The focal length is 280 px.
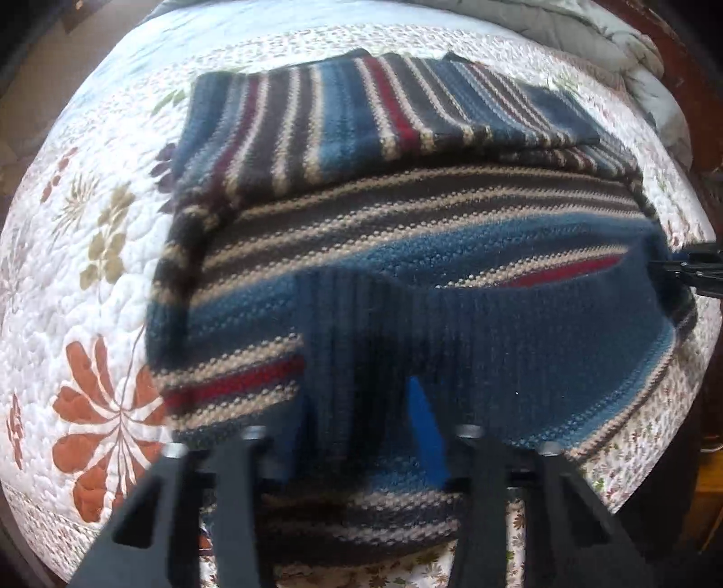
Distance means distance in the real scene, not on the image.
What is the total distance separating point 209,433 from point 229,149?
0.162 m

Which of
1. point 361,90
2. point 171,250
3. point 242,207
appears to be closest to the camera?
point 171,250

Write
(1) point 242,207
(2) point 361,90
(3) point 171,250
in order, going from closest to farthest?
(3) point 171,250
(1) point 242,207
(2) point 361,90

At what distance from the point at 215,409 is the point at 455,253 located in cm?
14.9

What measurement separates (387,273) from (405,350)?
4.1cm

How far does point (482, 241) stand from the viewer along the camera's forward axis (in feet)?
0.496

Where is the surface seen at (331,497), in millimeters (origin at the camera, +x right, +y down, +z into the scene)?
(-14, 85, 103)

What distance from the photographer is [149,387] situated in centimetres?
11.5

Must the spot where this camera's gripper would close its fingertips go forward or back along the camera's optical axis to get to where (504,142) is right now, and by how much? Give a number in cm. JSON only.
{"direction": "forward", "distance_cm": 2.6}

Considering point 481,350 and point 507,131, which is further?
point 507,131

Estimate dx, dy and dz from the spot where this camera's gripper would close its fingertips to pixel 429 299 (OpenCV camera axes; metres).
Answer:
(0.033, -0.038, 0.000)

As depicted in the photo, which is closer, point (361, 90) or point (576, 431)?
point (576, 431)

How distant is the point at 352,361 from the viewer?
0.111m

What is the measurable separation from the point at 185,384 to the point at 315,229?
0.345 feet

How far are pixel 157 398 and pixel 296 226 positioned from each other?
0.123 meters

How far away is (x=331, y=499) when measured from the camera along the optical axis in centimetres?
10.3

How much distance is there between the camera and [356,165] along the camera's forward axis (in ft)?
0.484

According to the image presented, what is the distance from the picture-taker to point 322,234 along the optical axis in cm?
14.4

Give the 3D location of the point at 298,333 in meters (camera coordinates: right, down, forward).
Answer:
(-0.029, 0.012, 0.123)

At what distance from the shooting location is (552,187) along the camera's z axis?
17.3 centimetres

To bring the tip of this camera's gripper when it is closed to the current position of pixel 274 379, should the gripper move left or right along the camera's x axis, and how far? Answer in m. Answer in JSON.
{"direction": "left", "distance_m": 0.040}

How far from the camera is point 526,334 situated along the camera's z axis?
5.09 inches

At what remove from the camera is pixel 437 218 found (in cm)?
15.3

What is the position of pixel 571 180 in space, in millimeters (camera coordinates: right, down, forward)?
(192, -116, 181)

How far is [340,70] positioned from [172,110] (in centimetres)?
18.7

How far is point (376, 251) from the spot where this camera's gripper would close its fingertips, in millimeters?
66
